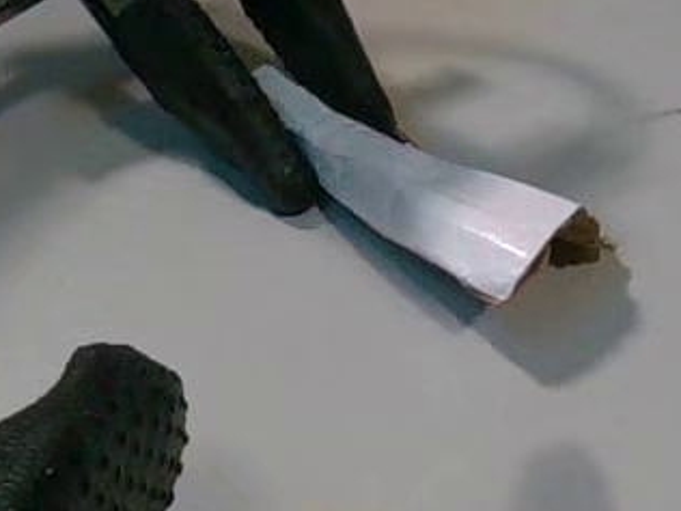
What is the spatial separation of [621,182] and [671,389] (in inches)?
2.45

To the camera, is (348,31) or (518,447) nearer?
(518,447)

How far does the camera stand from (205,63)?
216 mm

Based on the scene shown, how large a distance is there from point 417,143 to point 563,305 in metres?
0.067

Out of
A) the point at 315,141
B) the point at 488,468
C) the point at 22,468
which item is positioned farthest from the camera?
the point at 315,141

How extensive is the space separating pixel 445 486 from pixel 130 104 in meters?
0.152

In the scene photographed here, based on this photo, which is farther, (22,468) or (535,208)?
(535,208)

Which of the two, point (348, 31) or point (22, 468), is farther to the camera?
point (348, 31)

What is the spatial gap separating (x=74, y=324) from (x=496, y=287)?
9.5 centimetres

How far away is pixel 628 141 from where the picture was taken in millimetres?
222

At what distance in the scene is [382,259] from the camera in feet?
0.674

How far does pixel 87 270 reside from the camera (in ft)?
0.699

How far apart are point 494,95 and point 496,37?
30mm

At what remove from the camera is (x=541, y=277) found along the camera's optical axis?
0.196 meters

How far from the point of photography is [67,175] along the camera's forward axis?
23.8 cm

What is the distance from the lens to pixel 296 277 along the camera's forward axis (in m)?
0.205

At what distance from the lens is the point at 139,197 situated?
0.229 meters

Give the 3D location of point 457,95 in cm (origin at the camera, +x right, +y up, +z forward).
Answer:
(3.3, 4.4, 24.5)

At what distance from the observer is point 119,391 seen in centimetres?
8.6

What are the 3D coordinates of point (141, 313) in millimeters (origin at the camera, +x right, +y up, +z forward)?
(-45, -13, 201)

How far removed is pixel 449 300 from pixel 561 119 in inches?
2.71

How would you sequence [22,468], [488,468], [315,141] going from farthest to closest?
[315,141]
[488,468]
[22,468]

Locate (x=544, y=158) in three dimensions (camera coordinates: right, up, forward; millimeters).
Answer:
(52, 25, 222)
